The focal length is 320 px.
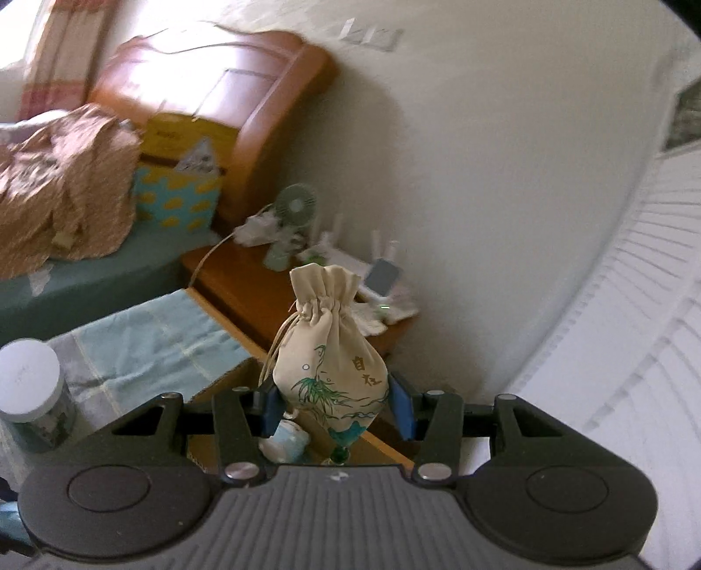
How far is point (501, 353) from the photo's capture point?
799 mm

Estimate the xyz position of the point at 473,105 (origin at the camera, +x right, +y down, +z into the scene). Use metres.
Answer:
(0.337, -0.490, 0.659)

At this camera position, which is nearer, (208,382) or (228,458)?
(228,458)

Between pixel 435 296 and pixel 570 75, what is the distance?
0.721m

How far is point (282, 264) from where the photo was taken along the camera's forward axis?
0.785m

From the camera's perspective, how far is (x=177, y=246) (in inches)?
29.22

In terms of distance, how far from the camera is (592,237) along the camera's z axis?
0.598 metres

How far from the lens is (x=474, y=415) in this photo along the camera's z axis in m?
0.086

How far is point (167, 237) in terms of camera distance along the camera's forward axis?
29.60 inches

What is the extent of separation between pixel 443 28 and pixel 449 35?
0.097 feet

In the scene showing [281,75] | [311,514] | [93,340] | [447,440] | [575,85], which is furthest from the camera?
[281,75]

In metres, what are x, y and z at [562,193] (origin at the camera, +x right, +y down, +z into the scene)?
(0.535, -0.257, 0.615)

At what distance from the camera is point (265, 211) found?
84.9 centimetres

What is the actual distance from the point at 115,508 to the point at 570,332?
0.778 metres

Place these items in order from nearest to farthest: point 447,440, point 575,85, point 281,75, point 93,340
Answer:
point 447,440 < point 93,340 < point 575,85 < point 281,75

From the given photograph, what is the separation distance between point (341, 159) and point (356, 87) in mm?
225

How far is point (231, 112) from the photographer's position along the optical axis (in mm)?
825

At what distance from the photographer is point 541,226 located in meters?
0.667

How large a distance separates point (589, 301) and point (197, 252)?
90.8 cm

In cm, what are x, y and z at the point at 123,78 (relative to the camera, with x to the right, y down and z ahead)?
(-114.1, -118.2, 113.8)

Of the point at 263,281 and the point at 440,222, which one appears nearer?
the point at 263,281

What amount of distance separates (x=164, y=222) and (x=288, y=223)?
352 mm

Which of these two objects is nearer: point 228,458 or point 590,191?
point 228,458
